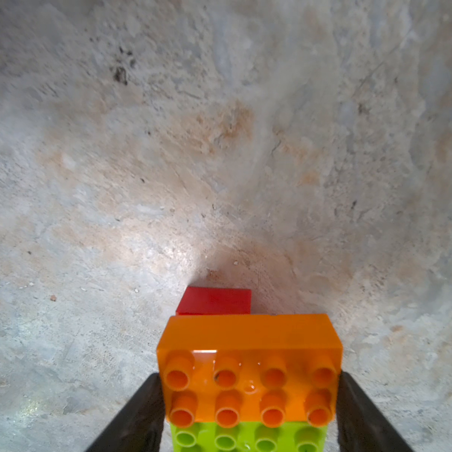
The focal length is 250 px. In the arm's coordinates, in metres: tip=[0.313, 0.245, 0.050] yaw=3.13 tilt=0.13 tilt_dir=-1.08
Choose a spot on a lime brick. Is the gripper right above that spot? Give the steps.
Lime brick: at (245, 438)
Going straight down, the gripper lands at: (246, 383)
Offset right in the picture: about 0.000 m
Offset up in the picture: about -0.016 m
Picture right, in the arm's axes = (cos(yaw), sin(yaw)) = (cos(3.13), sin(3.13)) = (-1.000, 0.012)
Picture up, in the arm's axes = (-sin(yaw), cos(yaw)) = (-0.012, -1.000)
Move = offset right * picture right + offset up * picture up = 0.000 * (-1.000, 0.012) + (-0.016) * (-0.012, -1.000) = (0.000, 0.016) m
New position = tip + move = (0.313, 0.245) + (0.000, 0.016) = (0.313, 0.261) m
Length of the move = sqrt(0.000^2 + 0.016^2) = 0.016 m
Lined up (within 0.02 m)? 0.016 < 0.02, so yes
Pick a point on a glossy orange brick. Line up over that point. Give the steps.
Glossy orange brick: at (245, 337)
Going straight down, the gripper lands at: (246, 383)
Offset right in the picture: about 0.000 m
Offset up in the picture: about 0.020 m
Picture right, in the arm's axes = (cos(yaw), sin(yaw)) = (cos(3.13), sin(3.13)) = (-1.000, 0.012)
Picture up, in the arm's axes = (-sin(yaw), cos(yaw)) = (-0.012, -1.000)
Move = offset right * picture right + offset up * picture up = 0.000 * (-1.000, 0.012) + 0.020 * (-0.012, -1.000) = (0.000, -0.020) m
New position = tip + move = (0.313, 0.245) + (0.000, -0.020) = (0.313, 0.225) m
Length of the move = sqrt(0.000^2 + (-0.020)^2) = 0.02000 m
Lined up before the move (within 0.02 m)? 0.02000 >= 0.02, so no
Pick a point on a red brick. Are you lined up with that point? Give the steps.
Red brick: at (214, 301)
Going straight down, the gripper lands at: (246, 383)
Offset right in the picture: about -0.017 m
Offset up in the picture: about 0.014 m
Picture right, in the arm's axes = (cos(yaw), sin(yaw)) = (cos(3.13), sin(3.13)) = (-1.000, 0.012)
Picture up, in the arm's axes = (-sin(yaw), cos(yaw)) = (-0.012, -1.000)
Move = offset right * picture right + offset up * picture up = -0.017 * (-1.000, 0.012) + 0.014 * (-0.012, -1.000) = (0.017, -0.014) m
New position = tip + move = (0.313, 0.245) + (0.017, -0.014) = (0.330, 0.231) m
Length of the move = sqrt(0.017^2 + (-0.014)^2) = 0.022 m
Lined up (within 0.02 m)? 0.022 >= 0.02, so no
